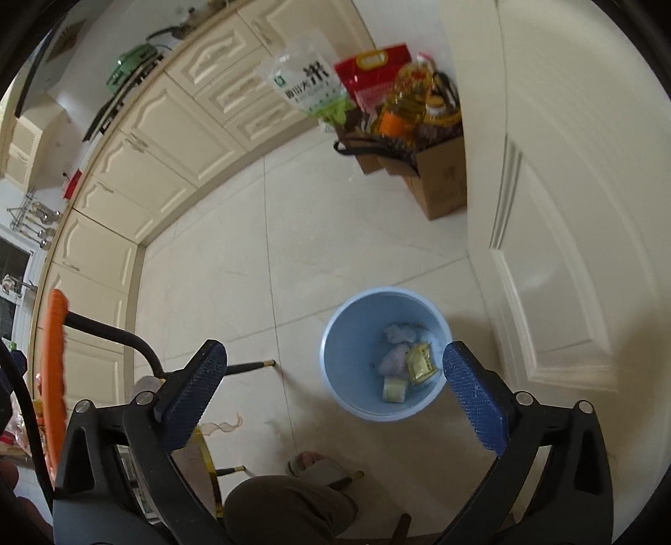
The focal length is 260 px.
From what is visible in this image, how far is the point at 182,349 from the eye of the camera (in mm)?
1073

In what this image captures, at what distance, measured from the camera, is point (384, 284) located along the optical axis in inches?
30.77

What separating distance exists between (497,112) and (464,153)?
39.6 centimetres

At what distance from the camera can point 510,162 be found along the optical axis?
22.0cm

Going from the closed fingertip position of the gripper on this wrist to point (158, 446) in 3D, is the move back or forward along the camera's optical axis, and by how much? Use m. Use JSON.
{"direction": "back", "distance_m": 0.083}

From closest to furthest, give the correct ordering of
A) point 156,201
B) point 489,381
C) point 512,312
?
point 489,381 → point 512,312 → point 156,201

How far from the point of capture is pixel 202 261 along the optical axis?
1.216 metres

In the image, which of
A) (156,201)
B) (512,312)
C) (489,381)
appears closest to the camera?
(489,381)

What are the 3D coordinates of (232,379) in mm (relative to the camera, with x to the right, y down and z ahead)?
(-386, 419, 890)

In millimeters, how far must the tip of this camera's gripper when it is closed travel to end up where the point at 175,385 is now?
80

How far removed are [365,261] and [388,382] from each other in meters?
0.397

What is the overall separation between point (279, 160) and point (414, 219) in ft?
2.619

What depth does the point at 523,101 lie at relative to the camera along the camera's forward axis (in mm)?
134

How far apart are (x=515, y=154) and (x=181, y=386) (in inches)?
12.79

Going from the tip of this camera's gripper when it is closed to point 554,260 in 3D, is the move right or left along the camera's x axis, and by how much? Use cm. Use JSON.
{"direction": "right", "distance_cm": 23.6}

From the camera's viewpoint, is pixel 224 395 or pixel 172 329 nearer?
pixel 224 395

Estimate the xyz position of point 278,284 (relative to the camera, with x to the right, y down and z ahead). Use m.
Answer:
(-0.203, 0.048, 0.954)

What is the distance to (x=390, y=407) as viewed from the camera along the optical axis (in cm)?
47.5

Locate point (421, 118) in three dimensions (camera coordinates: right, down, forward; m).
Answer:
(0.221, -0.380, 0.538)

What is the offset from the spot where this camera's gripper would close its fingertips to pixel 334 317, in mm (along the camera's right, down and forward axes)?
(3, 54, 373)

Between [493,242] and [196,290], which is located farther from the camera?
[196,290]

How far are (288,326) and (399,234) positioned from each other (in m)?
0.487

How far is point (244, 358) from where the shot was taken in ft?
2.958

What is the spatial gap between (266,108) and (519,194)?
1187 mm

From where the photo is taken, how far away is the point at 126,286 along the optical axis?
4.683 feet

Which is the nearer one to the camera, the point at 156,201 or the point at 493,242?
the point at 493,242

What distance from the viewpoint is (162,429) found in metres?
0.057
